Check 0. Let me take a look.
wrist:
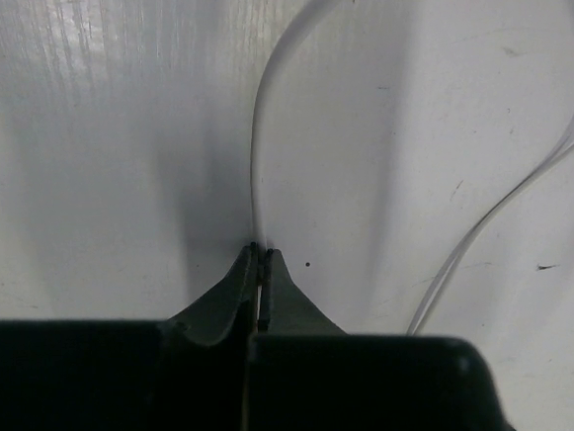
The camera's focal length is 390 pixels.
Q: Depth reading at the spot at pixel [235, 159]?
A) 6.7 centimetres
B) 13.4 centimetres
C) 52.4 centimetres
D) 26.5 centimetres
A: B) 13.4 centimetres
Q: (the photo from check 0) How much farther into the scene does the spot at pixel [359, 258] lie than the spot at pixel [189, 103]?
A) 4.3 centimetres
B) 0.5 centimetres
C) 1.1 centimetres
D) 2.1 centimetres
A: A) 4.3 centimetres
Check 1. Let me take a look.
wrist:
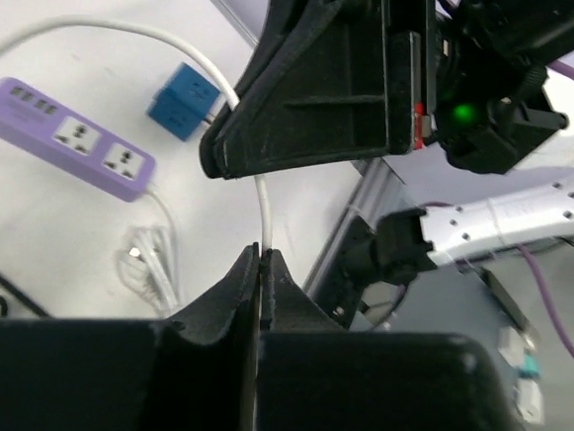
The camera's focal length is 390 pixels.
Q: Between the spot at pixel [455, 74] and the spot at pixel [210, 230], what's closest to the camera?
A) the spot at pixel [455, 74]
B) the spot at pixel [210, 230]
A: A) the spot at pixel [455, 74]
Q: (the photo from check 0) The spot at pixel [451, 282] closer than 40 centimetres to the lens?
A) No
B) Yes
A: B) Yes
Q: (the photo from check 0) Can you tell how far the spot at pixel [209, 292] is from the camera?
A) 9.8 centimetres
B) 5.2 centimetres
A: A) 9.8 centimetres
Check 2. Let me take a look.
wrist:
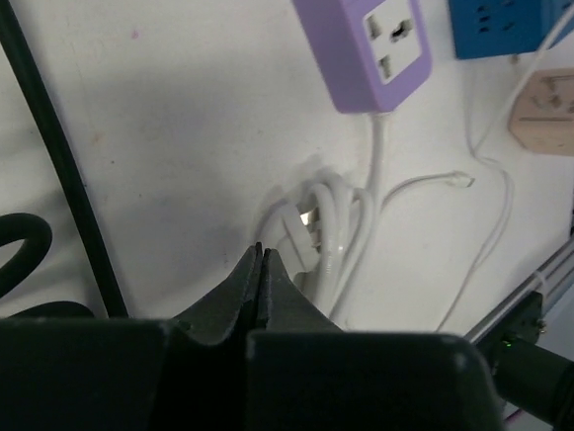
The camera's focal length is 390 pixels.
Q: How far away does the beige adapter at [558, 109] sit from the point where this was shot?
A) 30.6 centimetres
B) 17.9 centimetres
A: A) 30.6 centimetres
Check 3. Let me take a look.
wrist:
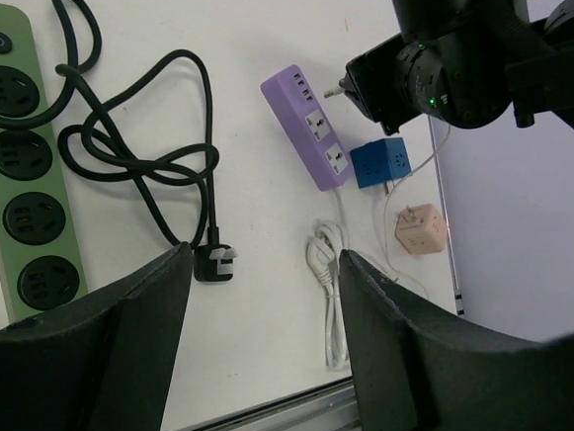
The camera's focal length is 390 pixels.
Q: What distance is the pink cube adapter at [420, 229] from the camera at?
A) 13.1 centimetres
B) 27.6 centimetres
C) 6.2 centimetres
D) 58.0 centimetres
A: D) 58.0 centimetres
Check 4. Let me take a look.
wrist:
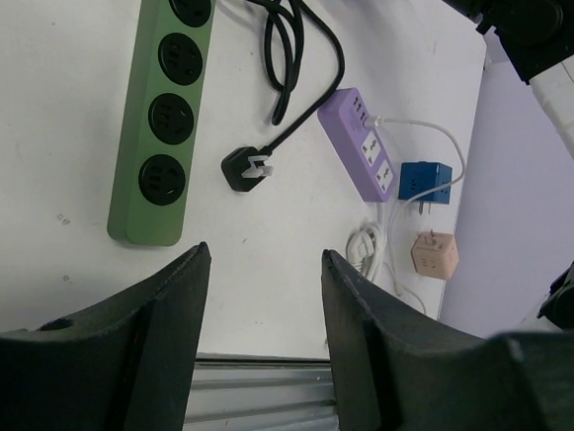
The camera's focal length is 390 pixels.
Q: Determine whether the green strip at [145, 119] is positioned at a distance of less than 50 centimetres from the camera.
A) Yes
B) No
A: A) Yes
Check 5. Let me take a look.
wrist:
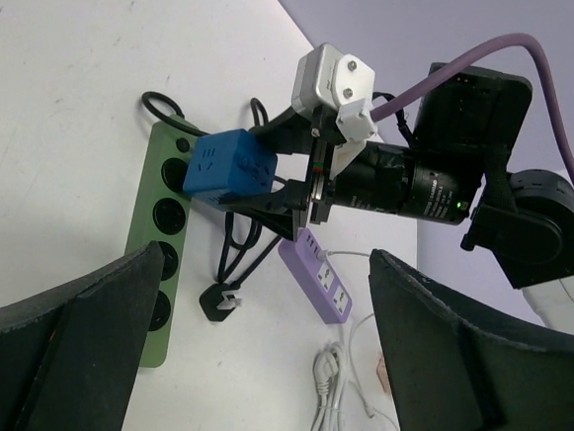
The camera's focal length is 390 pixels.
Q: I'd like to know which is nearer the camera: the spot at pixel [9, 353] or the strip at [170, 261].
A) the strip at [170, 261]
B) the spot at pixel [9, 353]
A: B) the spot at pixel [9, 353]
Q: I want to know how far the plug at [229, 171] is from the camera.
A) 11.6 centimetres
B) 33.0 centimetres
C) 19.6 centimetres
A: B) 33.0 centimetres
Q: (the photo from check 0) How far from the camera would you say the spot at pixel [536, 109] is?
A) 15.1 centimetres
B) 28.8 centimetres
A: A) 15.1 centimetres
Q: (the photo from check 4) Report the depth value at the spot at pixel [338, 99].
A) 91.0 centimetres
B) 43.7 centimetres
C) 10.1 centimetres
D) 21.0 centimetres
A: B) 43.7 centimetres
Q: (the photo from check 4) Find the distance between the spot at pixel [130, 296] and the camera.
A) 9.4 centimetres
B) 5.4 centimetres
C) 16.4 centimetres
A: A) 9.4 centimetres
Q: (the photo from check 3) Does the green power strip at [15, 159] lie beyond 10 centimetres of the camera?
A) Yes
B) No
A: A) Yes
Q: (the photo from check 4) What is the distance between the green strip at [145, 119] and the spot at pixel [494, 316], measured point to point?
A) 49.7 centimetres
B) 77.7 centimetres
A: B) 77.7 centimetres
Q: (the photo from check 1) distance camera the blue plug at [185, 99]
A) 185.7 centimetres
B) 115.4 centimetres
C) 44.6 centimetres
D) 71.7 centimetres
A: C) 44.6 centimetres
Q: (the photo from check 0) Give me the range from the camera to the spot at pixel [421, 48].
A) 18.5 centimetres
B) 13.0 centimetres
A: B) 13.0 centimetres
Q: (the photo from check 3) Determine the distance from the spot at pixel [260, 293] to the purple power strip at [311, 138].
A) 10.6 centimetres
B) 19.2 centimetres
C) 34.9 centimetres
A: B) 19.2 centimetres
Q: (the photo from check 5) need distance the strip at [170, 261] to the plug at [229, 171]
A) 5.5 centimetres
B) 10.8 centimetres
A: B) 10.8 centimetres
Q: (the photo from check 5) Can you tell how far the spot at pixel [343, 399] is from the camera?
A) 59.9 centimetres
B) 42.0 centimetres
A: A) 59.9 centimetres
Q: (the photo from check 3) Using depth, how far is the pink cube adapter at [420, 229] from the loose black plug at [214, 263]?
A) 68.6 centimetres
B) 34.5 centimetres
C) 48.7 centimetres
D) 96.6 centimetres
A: B) 34.5 centimetres
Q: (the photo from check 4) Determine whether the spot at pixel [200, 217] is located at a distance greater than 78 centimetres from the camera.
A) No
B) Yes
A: A) No
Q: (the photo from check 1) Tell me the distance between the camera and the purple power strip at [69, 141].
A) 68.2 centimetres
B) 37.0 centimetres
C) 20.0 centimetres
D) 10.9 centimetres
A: B) 37.0 centimetres
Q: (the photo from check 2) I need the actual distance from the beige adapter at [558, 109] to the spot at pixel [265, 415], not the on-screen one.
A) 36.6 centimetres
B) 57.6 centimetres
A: A) 36.6 centimetres
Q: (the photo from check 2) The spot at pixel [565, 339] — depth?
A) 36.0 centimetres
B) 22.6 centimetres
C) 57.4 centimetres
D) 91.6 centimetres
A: C) 57.4 centimetres
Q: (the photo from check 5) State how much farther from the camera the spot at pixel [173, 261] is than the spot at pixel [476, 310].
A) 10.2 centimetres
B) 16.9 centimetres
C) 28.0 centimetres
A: C) 28.0 centimetres
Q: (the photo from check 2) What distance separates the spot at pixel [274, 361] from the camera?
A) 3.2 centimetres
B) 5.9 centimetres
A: A) 3.2 centimetres
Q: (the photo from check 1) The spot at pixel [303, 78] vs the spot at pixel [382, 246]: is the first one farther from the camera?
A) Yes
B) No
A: B) No
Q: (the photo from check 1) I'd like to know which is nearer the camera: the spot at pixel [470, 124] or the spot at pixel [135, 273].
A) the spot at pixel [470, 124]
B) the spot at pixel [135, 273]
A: A) the spot at pixel [470, 124]
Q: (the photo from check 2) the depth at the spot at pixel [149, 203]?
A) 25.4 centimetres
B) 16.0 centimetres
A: B) 16.0 centimetres
